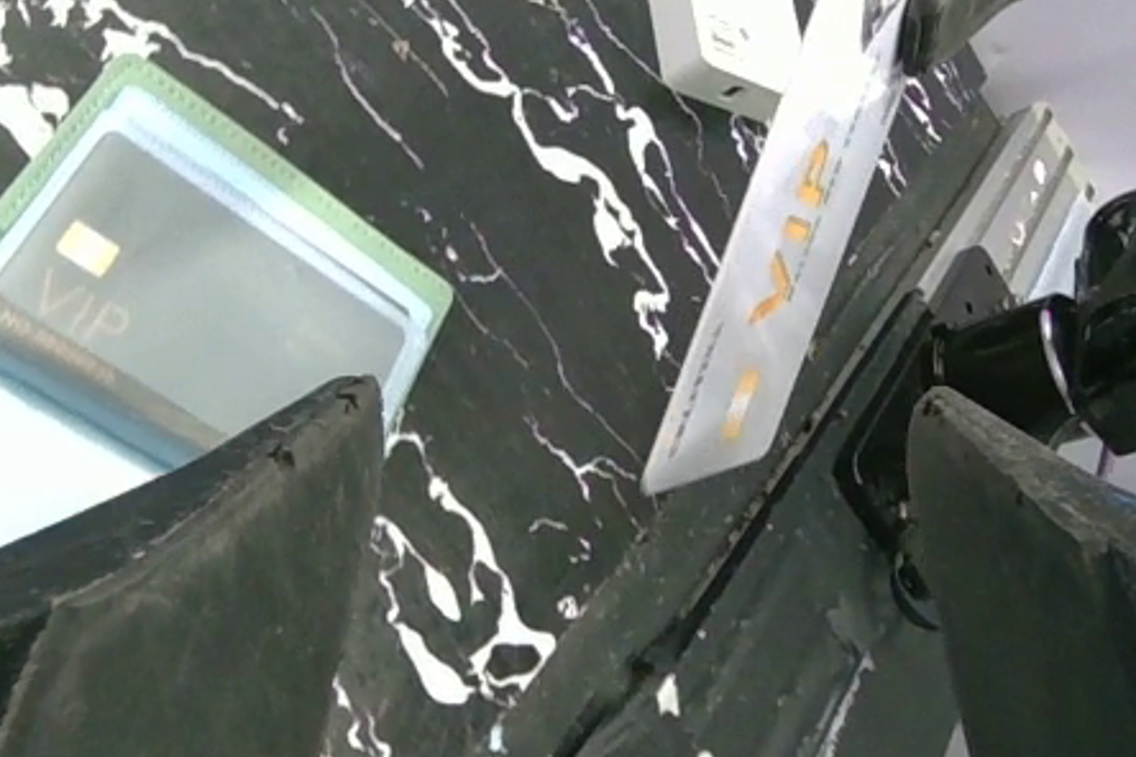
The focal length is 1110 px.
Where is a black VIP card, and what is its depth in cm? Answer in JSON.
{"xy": [147, 300], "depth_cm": 23.9}
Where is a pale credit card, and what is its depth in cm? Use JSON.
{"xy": [809, 180], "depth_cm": 15.8}
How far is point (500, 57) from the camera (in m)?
0.366
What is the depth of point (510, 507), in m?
0.308
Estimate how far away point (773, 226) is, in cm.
15.4
